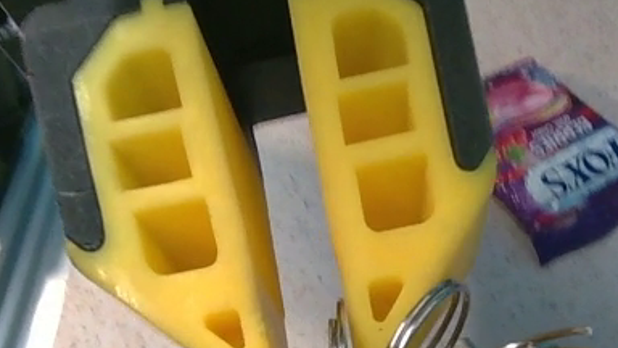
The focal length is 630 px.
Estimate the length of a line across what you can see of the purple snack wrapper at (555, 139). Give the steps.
True size ≈ 14.7 cm
Edge pixels: (507, 66), (613, 228)
Size in pixels = √((613 − 507)² + (228 − 66)²) = 194 px
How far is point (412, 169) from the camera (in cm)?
9.3
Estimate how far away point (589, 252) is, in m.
0.420
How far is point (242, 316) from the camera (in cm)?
9.0
